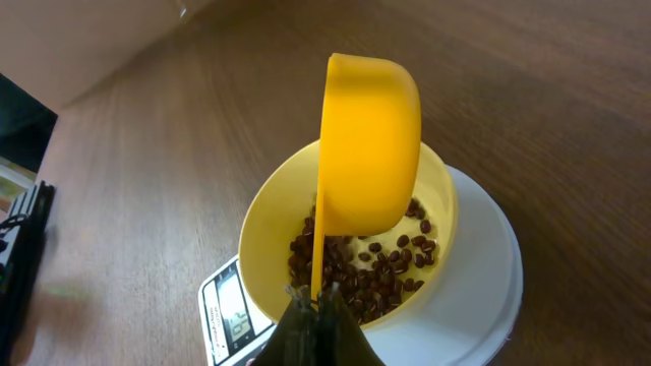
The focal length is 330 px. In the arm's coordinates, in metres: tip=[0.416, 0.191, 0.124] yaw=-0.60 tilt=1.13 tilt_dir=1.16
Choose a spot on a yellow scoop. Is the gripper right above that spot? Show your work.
Yellow scoop: at (369, 148)
Where the gripper would land: (395, 361)
Offset right in the image: about 0.021 m (measured parallel to the ground, though from here the point appears left of the landing spot)
Offset up in the image: about 0.046 m
Image right, in the arm's axes = (cos(yaw), sin(yaw)) = (cos(-0.60), sin(-0.60)) = (0.825, -0.565)
Image up, in the arm's axes = (-sin(yaw), cos(yaw)) = (0.565, 0.825)
Move = offset right * image right + offset up * image up = 0.021 * (0.825, -0.565) + 0.046 * (0.565, 0.825) = (0.043, 0.026) m
Goal = tip + move = (0.416, 0.191) + (0.043, 0.026) = (0.459, 0.217) m
Distance to move = sqrt(0.043^2 + 0.026^2) = 0.050 m
Lined up (within 0.02 m)? 0.050 >= 0.02, so no
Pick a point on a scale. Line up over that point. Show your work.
Scale: at (453, 333)
Where the gripper would land: (395, 361)
Offset right in the image: about 0.031 m
Offset up in the image: about 0.010 m
Image right, in the arm's axes = (cos(yaw), sin(yaw)) = (cos(-0.60), sin(-0.60)) = (0.825, -0.565)
Image up, in the arm's axes = (-sin(yaw), cos(yaw)) = (0.565, 0.825)
Move = offset right * image right + offset up * image up = 0.031 * (0.825, -0.565) + 0.010 * (0.565, 0.825) = (0.031, -0.009) m
Goal = tip + move = (0.416, 0.191) + (0.031, -0.009) = (0.447, 0.182) m
Distance to move = sqrt(0.031^2 + (-0.009)^2) = 0.032 m
Already lined up (within 0.02 m)? 0.032 >= 0.02, so no
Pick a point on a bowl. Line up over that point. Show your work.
Bowl: at (283, 201)
Where the gripper would land: (395, 361)
Offset right in the image: about -0.055 m
Offset up in the image: about 0.092 m
Image right, in the arm's axes = (cos(yaw), sin(yaw)) = (cos(-0.60), sin(-0.60)) = (0.825, -0.565)
Image up, in the arm's axes = (-sin(yaw), cos(yaw)) = (0.565, 0.825)
Move = offset right * image right + offset up * image up = -0.055 * (0.825, -0.565) + 0.092 * (0.565, 0.825) = (0.007, 0.107) m
Goal = tip + move = (0.416, 0.191) + (0.007, 0.107) = (0.423, 0.298) m
Distance to move = sqrt(0.007^2 + 0.107^2) = 0.107 m
Already lined up (within 0.02 m)? 0.107 >= 0.02, so no
